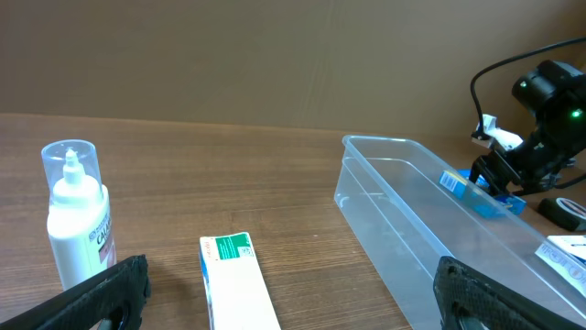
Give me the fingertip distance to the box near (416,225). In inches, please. It measures 8.3 in.
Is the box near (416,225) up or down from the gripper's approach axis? Move the gripper down.
